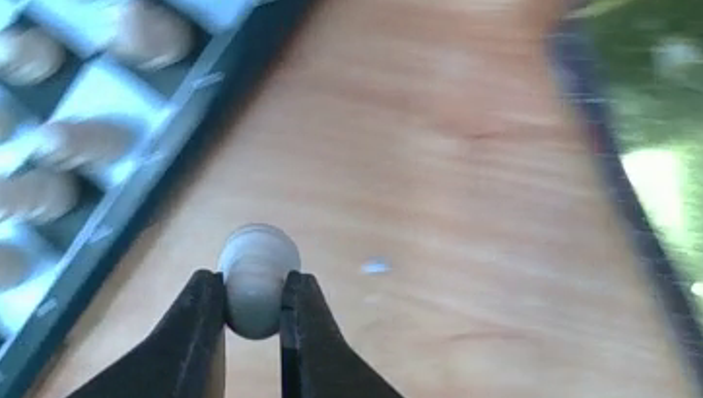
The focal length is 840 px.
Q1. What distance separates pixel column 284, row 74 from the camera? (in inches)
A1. It's roughly 11.0 in from the lens.

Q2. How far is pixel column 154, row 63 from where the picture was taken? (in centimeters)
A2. It's about 26.6 cm away.

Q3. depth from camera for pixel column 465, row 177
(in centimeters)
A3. Looks like 27.7 cm.

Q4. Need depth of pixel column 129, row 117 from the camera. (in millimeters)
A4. 270 mm, roughly.

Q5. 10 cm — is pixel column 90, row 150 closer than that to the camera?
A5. nope

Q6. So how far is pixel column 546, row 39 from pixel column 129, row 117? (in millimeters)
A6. It's about 138 mm.

